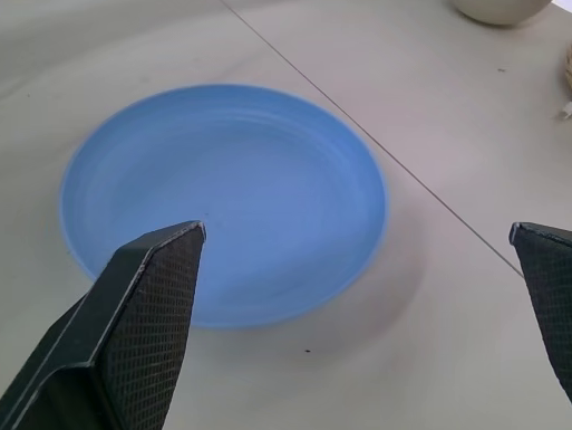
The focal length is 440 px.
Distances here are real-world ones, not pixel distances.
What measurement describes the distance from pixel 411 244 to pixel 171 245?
0.232 meters

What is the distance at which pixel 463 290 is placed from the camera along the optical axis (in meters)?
0.265

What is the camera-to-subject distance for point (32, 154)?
30.0 centimetres

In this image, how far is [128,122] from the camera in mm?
298

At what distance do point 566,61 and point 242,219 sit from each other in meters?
0.369

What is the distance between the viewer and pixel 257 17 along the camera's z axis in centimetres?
45.8

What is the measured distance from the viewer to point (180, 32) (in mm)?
422

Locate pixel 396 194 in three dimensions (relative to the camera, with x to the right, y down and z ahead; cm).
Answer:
(7.9, -1.4, 31.5)

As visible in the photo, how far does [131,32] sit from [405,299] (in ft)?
1.128

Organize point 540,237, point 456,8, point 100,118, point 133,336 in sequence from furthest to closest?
point 456,8
point 100,118
point 540,237
point 133,336

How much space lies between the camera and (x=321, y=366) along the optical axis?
224 mm

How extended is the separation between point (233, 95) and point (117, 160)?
95 millimetres

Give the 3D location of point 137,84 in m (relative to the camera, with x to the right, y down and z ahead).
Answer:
(-0.123, -0.108, 0.363)

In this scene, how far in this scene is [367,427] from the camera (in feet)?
0.677

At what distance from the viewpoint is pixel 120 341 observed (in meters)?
0.063

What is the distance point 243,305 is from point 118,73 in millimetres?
246

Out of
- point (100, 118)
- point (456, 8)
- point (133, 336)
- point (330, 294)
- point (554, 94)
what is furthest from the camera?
point (456, 8)

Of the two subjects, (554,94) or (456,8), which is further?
(456,8)

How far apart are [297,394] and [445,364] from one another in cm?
8.1

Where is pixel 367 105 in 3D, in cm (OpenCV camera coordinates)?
(7.1, -9.5, 38.0)

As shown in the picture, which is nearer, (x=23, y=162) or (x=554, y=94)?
(x=23, y=162)

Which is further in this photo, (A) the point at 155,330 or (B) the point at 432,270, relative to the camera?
(B) the point at 432,270

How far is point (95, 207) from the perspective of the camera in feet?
0.873
